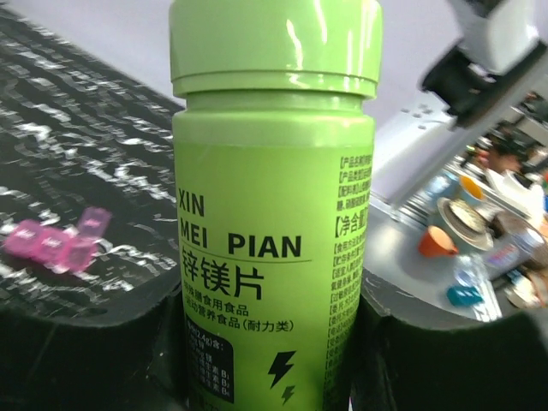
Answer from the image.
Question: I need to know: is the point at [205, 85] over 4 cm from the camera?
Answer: yes

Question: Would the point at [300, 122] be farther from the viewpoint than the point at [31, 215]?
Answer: no

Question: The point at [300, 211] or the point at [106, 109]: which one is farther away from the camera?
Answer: the point at [106, 109]

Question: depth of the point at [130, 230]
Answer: 47.0 cm

